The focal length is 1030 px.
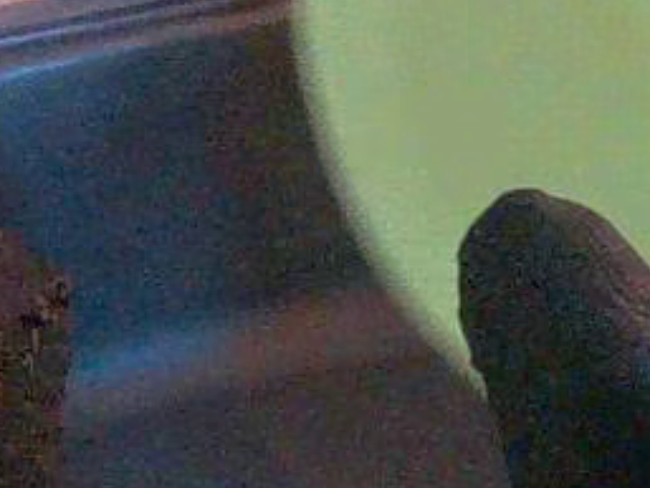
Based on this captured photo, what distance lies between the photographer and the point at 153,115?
0.446 m

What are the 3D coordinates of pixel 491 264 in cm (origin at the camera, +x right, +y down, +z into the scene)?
(1.6, 0.2, 10.3)

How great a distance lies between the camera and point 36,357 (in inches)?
3.43

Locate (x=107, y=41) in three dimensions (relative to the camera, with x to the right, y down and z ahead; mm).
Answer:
(-95, -88, 438)

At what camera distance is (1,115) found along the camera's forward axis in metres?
0.415

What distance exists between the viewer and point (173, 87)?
444 mm

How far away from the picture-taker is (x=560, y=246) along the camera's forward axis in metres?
0.093

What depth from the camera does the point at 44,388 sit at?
3.51 inches

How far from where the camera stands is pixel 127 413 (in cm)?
47.8

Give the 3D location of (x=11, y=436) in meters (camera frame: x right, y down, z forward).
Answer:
(-0.024, 0.015, 0.078)

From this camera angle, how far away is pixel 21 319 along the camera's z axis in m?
0.085

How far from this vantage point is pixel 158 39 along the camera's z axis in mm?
439
